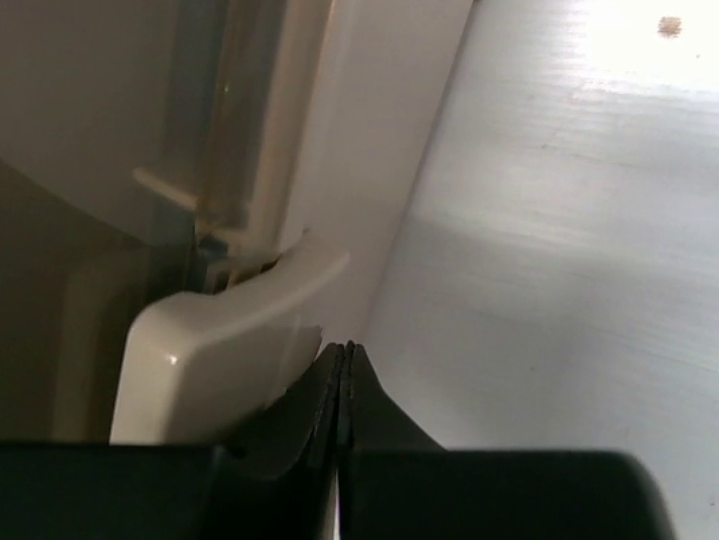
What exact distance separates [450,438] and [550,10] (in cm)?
15.7

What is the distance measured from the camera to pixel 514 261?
0.182 m

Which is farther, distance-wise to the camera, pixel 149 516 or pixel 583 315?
pixel 583 315

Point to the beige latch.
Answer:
(213, 357)

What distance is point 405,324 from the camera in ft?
0.681

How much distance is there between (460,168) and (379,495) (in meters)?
0.161

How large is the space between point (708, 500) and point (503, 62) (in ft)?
0.529

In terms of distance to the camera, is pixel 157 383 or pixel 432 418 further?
pixel 432 418

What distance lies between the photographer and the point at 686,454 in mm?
171

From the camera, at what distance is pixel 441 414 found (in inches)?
8.31

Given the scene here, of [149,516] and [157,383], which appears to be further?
[157,383]

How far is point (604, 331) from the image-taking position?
0.174m

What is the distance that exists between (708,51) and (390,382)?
154mm

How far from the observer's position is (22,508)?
0.031 metres

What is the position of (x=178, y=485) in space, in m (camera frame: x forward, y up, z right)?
(0.032, -0.013, -0.011)

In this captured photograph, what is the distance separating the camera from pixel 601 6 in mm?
152

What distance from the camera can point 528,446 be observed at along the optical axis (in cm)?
19.7

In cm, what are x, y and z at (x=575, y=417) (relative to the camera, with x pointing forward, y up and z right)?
(18.6, -5.3, 7.8)
